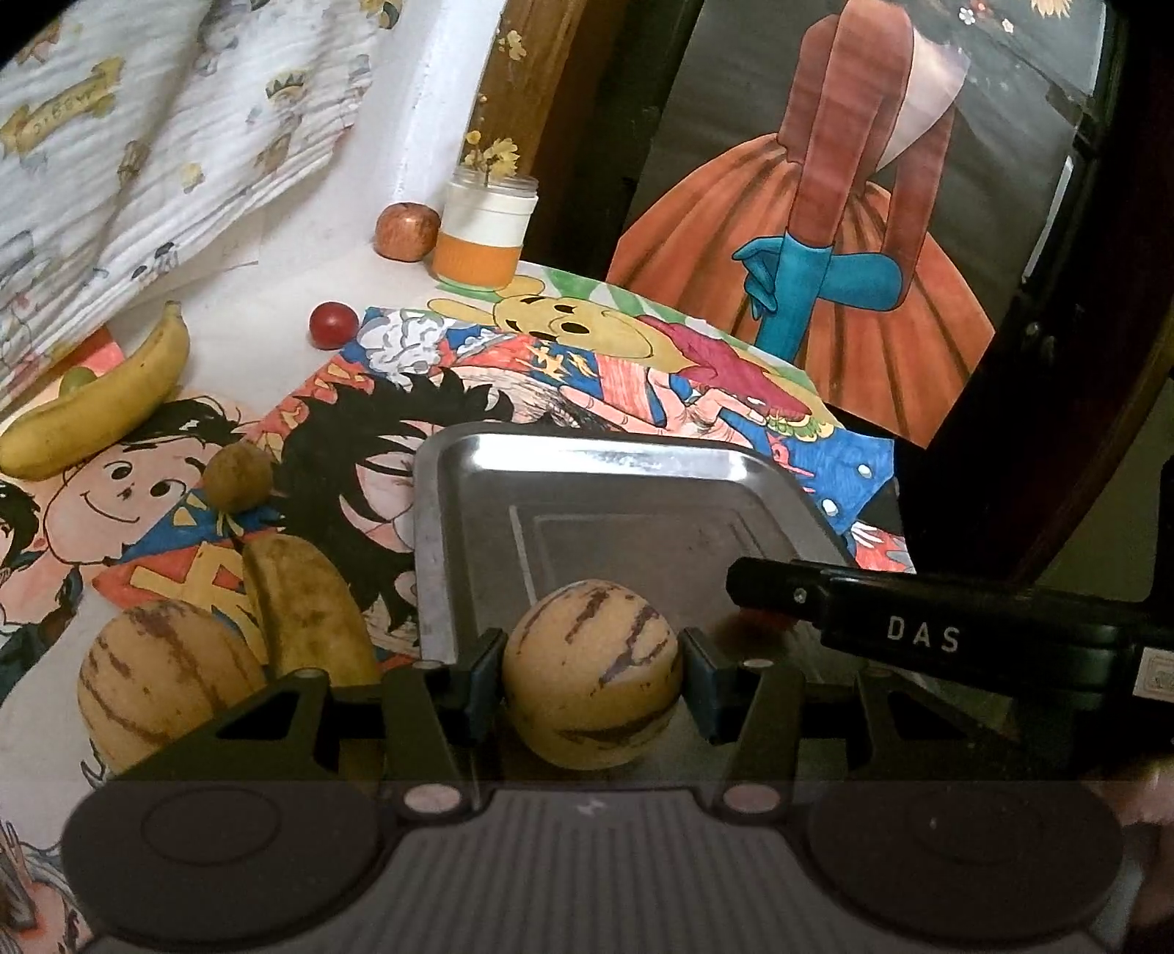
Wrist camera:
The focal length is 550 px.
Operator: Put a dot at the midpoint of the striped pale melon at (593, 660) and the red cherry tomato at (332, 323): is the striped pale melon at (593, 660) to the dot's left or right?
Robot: right
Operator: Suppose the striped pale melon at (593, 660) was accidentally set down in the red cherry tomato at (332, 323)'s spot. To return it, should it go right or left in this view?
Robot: right
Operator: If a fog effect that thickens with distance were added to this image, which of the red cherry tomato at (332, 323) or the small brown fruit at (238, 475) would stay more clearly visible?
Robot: the small brown fruit
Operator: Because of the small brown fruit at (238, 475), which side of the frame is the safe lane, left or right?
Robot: right
